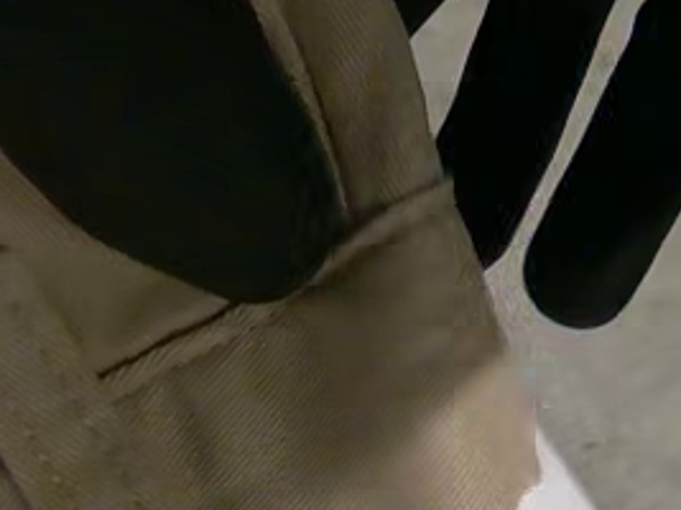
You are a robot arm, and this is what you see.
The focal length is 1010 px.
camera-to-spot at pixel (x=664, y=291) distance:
51.0cm.
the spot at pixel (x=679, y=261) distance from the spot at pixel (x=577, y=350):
7.2cm.
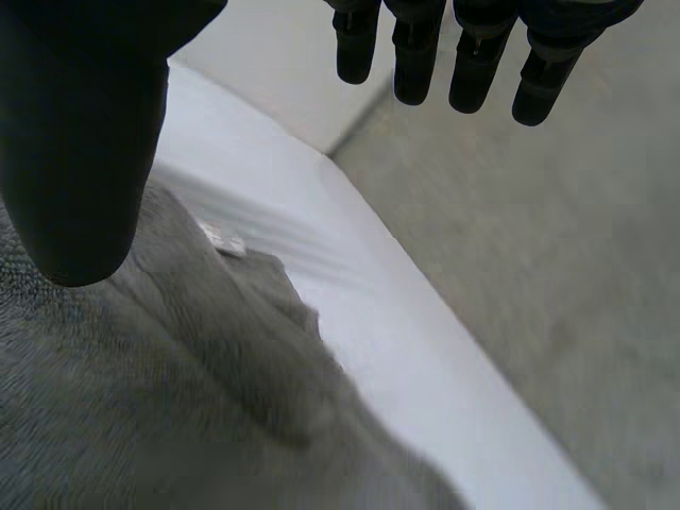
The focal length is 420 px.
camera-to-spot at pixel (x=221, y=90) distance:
71.0cm.
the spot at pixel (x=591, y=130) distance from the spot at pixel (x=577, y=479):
48.9cm.
